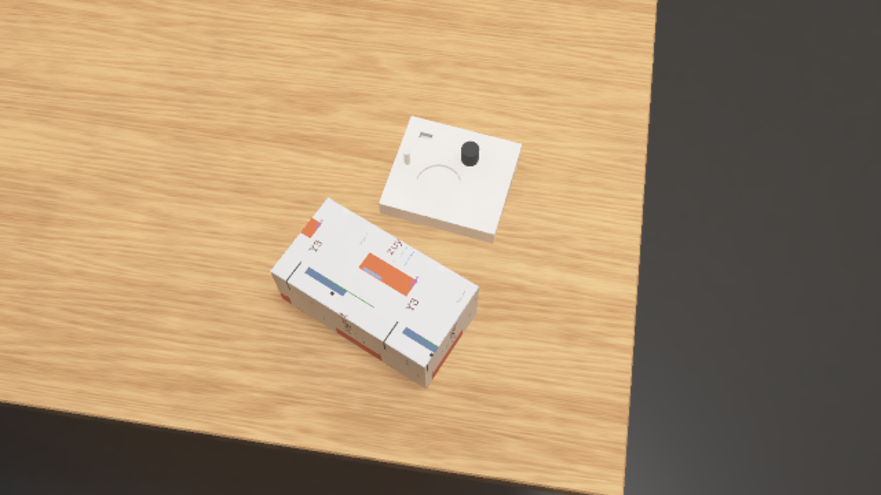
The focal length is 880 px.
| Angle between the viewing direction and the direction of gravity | 24 degrees |
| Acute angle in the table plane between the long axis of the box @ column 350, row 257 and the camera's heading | 57 degrees |
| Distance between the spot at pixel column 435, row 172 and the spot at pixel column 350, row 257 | 169 mm |
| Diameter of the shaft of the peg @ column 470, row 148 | 20 mm |
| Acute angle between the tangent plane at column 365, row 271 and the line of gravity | 90 degrees |
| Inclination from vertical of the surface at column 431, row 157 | 89 degrees |
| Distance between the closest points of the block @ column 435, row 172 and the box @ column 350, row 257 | 44 mm |
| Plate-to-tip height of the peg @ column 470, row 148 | 22 mm |
